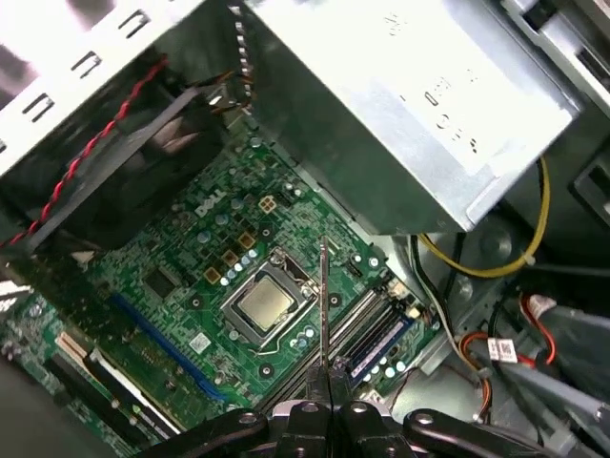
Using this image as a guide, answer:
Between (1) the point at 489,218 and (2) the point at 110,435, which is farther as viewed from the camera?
(1) the point at 489,218

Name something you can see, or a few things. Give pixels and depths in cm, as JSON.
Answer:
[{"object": "green motherboard", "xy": [181, 239], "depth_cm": 28.8}]

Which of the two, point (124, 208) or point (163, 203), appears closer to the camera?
point (124, 208)

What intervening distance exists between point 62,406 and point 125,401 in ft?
0.33

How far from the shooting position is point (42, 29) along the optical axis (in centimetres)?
28.7

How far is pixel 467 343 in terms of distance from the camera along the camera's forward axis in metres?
0.28

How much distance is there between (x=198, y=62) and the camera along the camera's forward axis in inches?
8.15

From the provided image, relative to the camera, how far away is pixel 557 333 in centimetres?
27.3

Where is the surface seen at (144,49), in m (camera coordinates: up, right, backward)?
(0.067, -0.058, -0.136)

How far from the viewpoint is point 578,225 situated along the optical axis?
0.856 feet

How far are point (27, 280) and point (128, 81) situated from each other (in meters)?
0.14

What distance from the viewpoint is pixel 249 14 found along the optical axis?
16.0 cm

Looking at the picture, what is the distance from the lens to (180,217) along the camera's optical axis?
283mm

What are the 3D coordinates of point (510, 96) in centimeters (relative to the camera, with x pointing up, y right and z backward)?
(6.0, 9.1, -16.4)

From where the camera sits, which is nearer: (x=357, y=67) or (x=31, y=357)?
(x=357, y=67)

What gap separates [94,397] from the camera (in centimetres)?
27.2

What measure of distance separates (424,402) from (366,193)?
20.1 cm

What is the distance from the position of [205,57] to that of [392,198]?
0.13 metres
